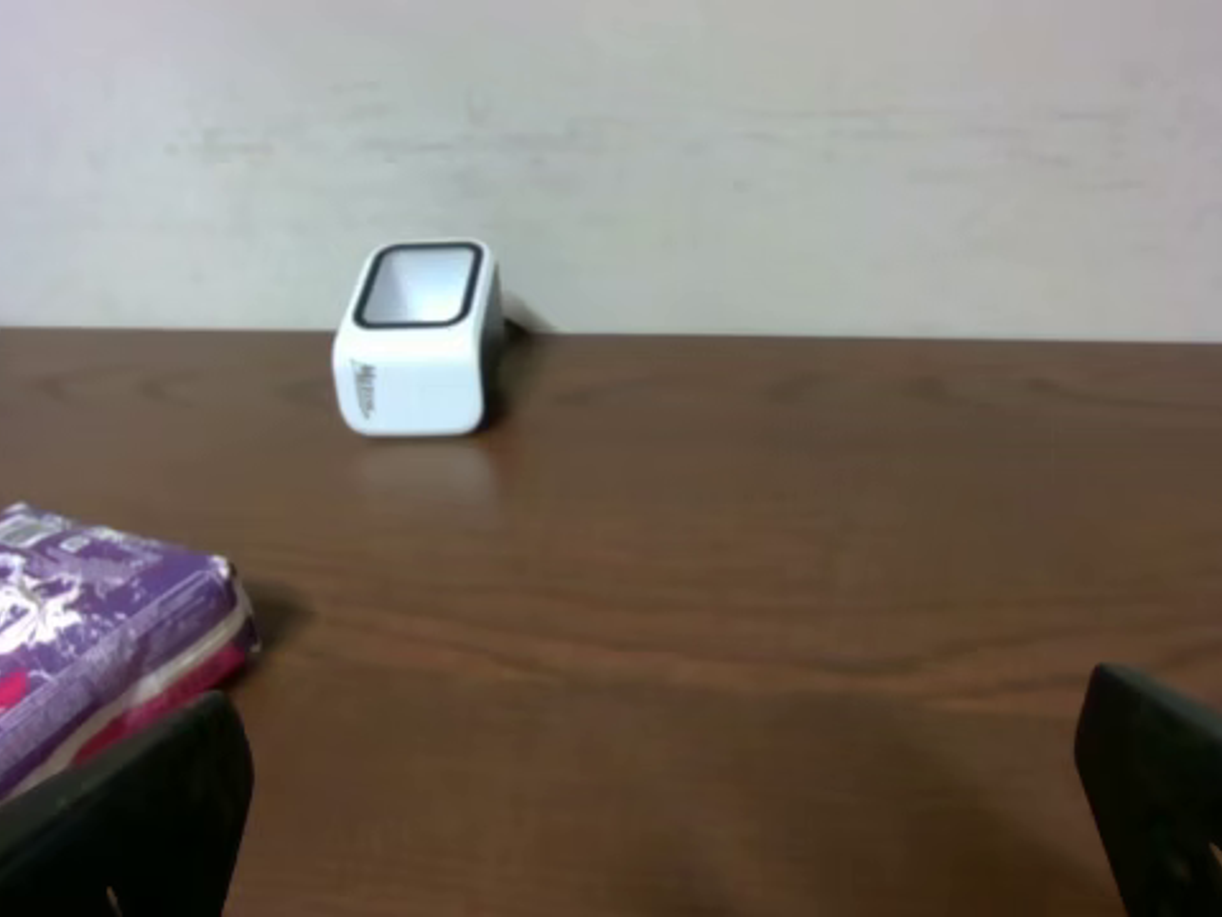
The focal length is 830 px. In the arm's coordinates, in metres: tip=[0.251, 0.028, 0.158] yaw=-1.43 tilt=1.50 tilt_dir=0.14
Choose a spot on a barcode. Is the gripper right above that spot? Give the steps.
Barcode: pixel (21, 533)
Spot straight below the gripper: below the picture
Error right in the picture ≈ -0.258 m
Error up in the picture ≈ 0.208 m
Picture right, in the arm's axes = (cos(yaw), sin(yaw)) = (cos(-1.43), sin(-1.43)) = (0.140, -0.990)
Picture up, in the arm's axes = (-sin(yaw), cos(yaw)) = (0.990, 0.140)
Move = error right × picture right + error up × picture up = -0.258 × (0.140, -0.990) + 0.208 × (0.990, 0.140) = (0.170, 0.285) m
Target = tip + move = (0.251, 0.028) + (0.170, 0.285) = (0.421, 0.313) m
Length of the move = √(0.170² + 0.285²) = 0.332 m
Lined up (within 0.02 m)? 0.332 ≥ 0.02, so no
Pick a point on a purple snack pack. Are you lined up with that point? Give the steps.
Purple snack pack: pixel (59, 625)
Spot straight below the gripper: below the picture
Error right in the picture ≈ -0.205 m
Error up in the picture ≈ 0.150 m
Picture right, in the arm's axes = (cos(yaw), sin(yaw)) = (cos(-1.43), sin(-1.43)) = (0.140, -0.990)
Picture up, in the arm's axes = (-sin(yaw), cos(yaw)) = (0.990, 0.140)
Move = error right × picture right + error up × picture up = -0.205 × (0.140, -0.990) + 0.150 × (0.990, 0.140) = (0.120, 0.224) m
Target = tip + move = (0.251, 0.028) + (0.120, 0.224) = (0.371, 0.252) m
Length of the move = √(0.120² + 0.224²) = 0.254 m
Lined up (within 0.02 m)? 0.254 ≥ 0.02, so no
